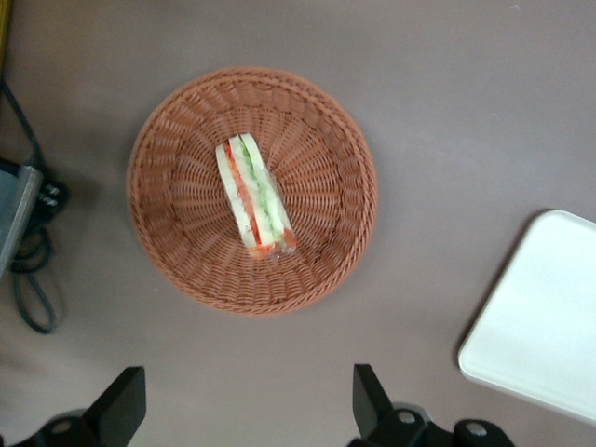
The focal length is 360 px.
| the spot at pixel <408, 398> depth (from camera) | 0.55 meters. |
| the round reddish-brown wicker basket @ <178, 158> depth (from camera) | 0.45 meters. |
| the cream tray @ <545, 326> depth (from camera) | 0.51 meters. |
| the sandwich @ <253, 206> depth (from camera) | 0.37 meters. |
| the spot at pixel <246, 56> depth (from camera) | 0.44 meters. |
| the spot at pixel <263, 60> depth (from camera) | 0.44 meters. |
